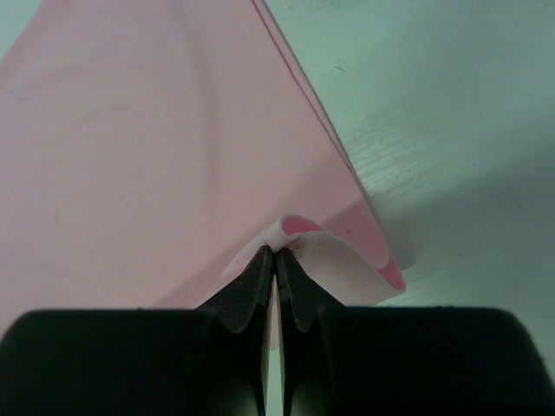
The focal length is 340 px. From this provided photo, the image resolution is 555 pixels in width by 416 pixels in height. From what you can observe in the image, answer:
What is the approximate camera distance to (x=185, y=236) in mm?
278

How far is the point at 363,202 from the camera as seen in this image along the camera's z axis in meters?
0.216

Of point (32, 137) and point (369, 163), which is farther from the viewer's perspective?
point (32, 137)

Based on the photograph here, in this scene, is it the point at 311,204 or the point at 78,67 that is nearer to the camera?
the point at 311,204

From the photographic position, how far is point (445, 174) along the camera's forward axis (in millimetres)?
195

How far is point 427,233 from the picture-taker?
202mm

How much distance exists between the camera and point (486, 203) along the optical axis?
188 millimetres

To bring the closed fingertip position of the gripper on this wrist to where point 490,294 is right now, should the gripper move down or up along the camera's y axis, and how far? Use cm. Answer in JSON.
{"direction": "down", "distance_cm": 3.1}

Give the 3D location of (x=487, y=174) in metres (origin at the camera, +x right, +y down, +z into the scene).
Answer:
(0.117, -0.018, 0.186)

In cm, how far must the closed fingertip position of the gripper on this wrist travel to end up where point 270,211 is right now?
9.6

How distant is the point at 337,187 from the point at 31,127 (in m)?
0.326

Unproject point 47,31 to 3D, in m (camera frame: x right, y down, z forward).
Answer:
(-0.220, -0.169, 0.325)

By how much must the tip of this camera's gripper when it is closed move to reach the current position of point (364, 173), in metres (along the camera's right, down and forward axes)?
(0.059, -0.039, 0.064)

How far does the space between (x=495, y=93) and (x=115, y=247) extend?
0.313m

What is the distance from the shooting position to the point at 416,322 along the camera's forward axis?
0.032 meters

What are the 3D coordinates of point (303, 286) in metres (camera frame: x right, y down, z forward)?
(0.008, 0.022, 0.096)

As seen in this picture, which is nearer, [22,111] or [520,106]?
[520,106]

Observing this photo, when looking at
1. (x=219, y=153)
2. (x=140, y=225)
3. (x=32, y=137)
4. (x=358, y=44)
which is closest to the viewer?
(x=358, y=44)

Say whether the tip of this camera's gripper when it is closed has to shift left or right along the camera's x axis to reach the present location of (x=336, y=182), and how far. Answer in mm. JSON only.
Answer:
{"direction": "right", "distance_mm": 43}

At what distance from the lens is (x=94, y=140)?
312 millimetres

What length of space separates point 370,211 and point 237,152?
0.341ft

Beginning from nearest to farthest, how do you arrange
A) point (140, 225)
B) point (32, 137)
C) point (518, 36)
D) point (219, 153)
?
point (518, 36) → point (219, 153) → point (140, 225) → point (32, 137)

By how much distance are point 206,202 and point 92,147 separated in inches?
5.35

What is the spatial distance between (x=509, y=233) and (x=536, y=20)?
0.110 metres

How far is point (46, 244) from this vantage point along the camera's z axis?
1.173 feet

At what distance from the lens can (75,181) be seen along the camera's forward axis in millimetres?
328

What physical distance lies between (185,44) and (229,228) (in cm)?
14.5
